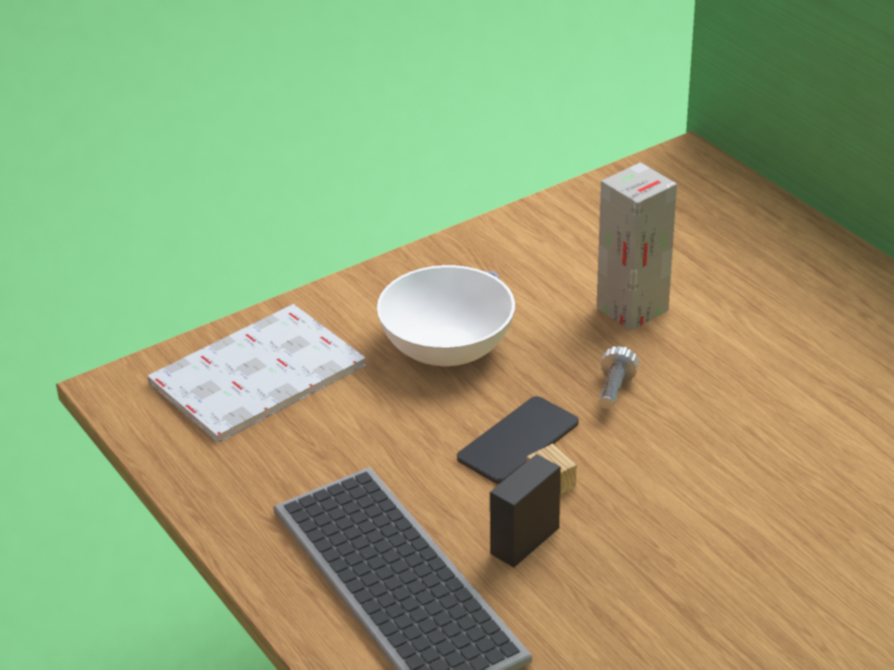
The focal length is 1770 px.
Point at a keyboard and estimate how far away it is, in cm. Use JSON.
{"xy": [398, 579], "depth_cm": 197.3}
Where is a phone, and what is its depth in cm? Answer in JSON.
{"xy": [517, 438], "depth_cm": 217.3}
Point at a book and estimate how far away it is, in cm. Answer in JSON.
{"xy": [255, 372], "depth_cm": 228.1}
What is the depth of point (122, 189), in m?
3.824
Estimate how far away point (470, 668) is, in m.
1.866
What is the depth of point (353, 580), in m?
1.974
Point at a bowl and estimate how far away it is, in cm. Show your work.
Location: (446, 314)
Edge pixels: (379, 315), (512, 315)
Span in pixels = 512 - 379 = 133 px
Actual span ~ 17.4 cm
Distance from the camera = focal length * actual span / span in pixels = 1770 * 17.4 / 133 = 231.6 cm
